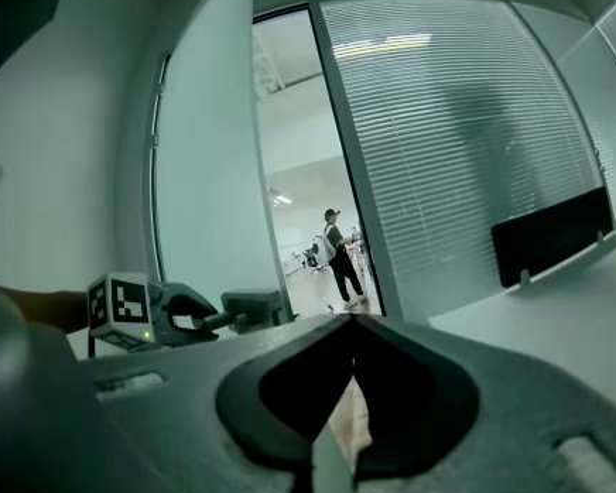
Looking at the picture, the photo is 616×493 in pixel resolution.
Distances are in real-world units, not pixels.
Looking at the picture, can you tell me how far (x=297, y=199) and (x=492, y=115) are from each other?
250.3 centimetres

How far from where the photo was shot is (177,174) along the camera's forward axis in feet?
2.844

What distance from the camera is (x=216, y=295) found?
85.4cm

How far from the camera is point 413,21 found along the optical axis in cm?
57.8

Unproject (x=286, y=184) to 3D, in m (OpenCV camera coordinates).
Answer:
(-0.323, -0.851, 2.906)

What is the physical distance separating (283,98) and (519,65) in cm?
277.6

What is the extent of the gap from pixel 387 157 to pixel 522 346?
695mm

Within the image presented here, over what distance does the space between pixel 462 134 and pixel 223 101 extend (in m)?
1.017

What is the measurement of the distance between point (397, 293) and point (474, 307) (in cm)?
28.1

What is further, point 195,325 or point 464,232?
point 464,232

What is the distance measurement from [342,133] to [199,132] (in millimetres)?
630

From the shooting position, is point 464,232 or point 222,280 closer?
point 464,232

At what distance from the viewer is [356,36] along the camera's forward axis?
0.649 meters

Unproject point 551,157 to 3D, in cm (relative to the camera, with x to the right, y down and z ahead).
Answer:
(103.8, -34.1, 49.1)

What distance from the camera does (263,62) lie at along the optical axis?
6.198 ft

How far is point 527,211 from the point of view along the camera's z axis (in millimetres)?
553

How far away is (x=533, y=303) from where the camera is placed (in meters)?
0.432

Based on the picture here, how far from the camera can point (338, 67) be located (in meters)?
0.668

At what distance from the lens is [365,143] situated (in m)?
0.682

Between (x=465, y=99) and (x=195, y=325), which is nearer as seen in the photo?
(x=195, y=325)

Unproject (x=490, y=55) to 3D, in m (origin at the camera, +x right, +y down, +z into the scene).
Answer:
(0.824, -0.877, 0.504)
